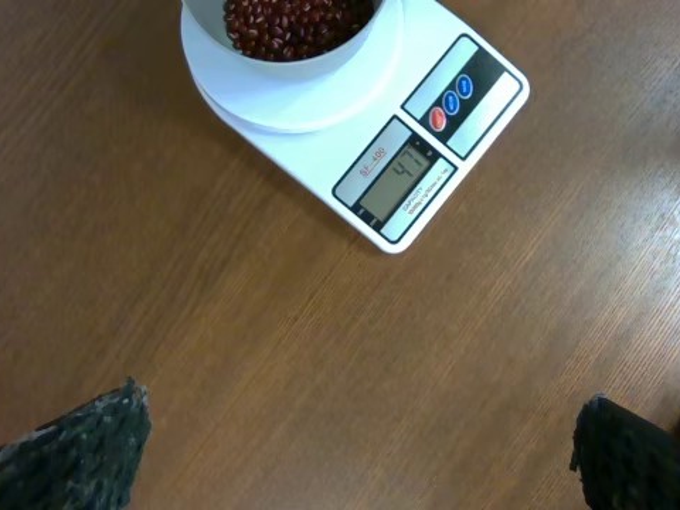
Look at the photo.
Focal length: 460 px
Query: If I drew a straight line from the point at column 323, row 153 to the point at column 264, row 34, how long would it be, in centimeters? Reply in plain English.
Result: Around 8.0 centimeters, point to point.
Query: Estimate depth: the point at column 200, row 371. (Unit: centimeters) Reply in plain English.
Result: It's about 32.2 centimeters away.
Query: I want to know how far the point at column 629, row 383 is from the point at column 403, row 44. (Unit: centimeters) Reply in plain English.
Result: approx 27.5 centimeters
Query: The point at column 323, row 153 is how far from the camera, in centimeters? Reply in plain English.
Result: Roughly 30.3 centimeters.
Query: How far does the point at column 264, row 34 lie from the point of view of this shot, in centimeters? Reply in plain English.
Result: It's 28.7 centimeters away.
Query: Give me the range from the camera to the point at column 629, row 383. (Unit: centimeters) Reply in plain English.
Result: Close to 29.9 centimeters.
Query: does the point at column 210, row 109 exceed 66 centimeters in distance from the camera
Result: No
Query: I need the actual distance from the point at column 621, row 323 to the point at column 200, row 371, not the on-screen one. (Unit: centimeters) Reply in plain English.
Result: Close to 29.1 centimeters.
